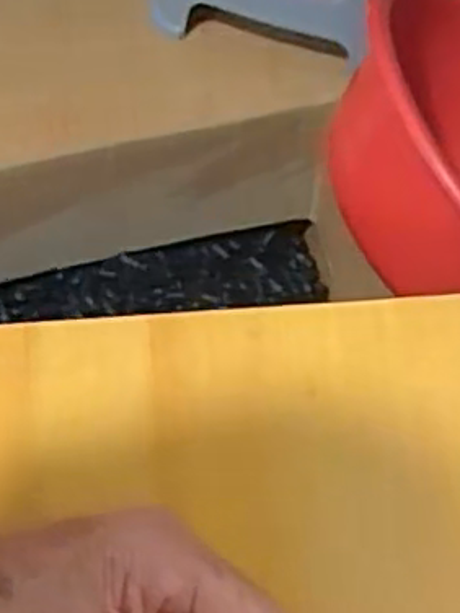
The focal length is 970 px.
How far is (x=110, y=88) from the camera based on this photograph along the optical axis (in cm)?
118.0

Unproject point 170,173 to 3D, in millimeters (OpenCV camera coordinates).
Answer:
(-54, -115, 868)

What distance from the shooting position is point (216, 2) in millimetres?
1138

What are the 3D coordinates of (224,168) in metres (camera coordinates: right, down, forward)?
(-0.006, -0.119, 0.875)

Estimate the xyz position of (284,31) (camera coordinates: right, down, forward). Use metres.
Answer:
(0.059, -0.306, 1.142)

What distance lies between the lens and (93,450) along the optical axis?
0.406 metres

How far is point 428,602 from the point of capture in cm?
37.6

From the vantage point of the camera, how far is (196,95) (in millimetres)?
1174

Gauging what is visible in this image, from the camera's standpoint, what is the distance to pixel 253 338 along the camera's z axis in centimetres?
42.8

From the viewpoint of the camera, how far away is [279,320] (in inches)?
17.06

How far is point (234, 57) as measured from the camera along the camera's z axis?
116.6 centimetres

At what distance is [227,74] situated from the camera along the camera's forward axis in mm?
1169
